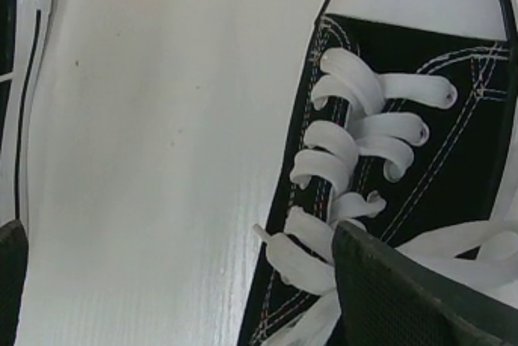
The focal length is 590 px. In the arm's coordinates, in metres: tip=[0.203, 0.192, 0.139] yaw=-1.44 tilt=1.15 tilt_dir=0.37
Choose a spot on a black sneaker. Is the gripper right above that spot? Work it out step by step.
Black sneaker: pixel (407, 145)
Where the gripper would land: (261, 248)
Error right in the image ≈ 0.048 m
Error up in the image ≈ 0.034 m
Image right, in the arm's axes = (cos(yaw), sin(yaw)) = (cos(-1.44), sin(-1.44)) = (0.130, -0.991)
Image up, in the arm's axes = (-sin(yaw), cos(yaw)) = (0.991, 0.130)
Move = error right × image right + error up × image up = 0.048 × (0.130, -0.991) + 0.034 × (0.991, 0.130) = (0.040, -0.043) m
Goal = tip + move = (0.203, 0.192) + (0.040, -0.043) = (0.243, 0.149) m
Length of the move = √(0.040² + (-0.043)²) = 0.059 m
Lined up (within 0.02 m)? 0.059 ≥ 0.02, so no
